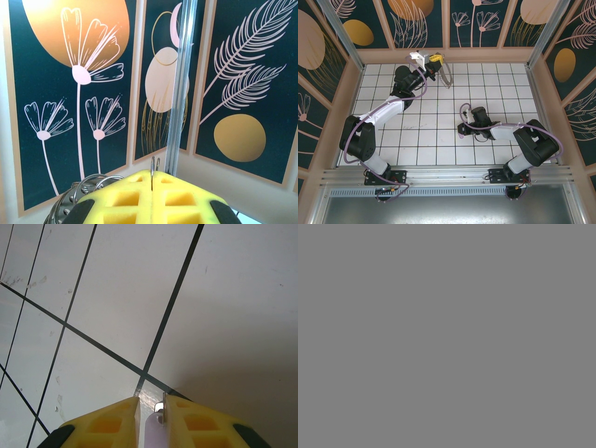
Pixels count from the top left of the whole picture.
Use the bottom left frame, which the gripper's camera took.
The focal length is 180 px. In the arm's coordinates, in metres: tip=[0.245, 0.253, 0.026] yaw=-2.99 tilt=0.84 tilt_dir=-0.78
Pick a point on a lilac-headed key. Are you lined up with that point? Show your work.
Lilac-headed key: pixel (154, 429)
Where the gripper would land if lowered vertically: (168, 401)
Gap right in the picture: about -0.009 m
Gap up in the picture: about -0.017 m
Picture right, in the arm's axes = (cos(yaw), sin(yaw)) = (cos(-2.99), sin(-2.99)) = (-0.989, -0.151)
Picture up, in the arm's axes = (-sin(yaw), cos(yaw)) = (0.151, -0.989)
Move = gap right * picture right + gap up * picture up = -0.009 * (-0.989, -0.151) + (-0.017) * (0.151, -0.989) = (0.006, 0.018) m
New position = tip + move = (0.245, 0.253) + (0.006, 0.018) = (0.251, 0.271) m
Distance to move = sqrt(0.006^2 + 0.018^2) = 0.019 m
Lined up (within 0.02 m)? 0.019 < 0.02, so yes
